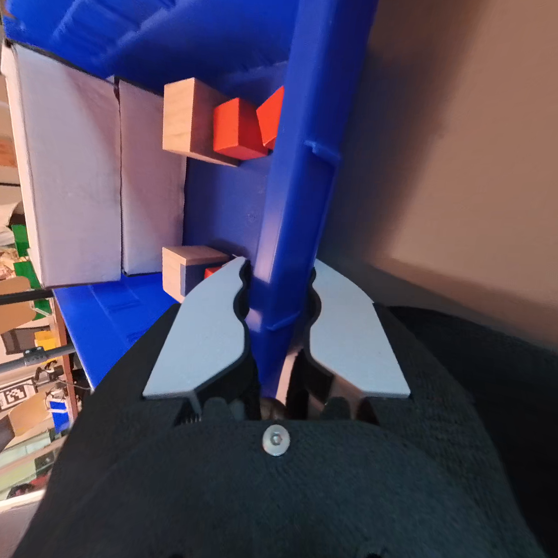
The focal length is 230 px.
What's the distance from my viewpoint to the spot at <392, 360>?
It's about 7.1 centimetres away.
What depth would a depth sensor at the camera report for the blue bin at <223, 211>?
Roughly 18.8 centimetres from the viewpoint.
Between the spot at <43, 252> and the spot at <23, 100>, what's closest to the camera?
It's the spot at <23, 100>.
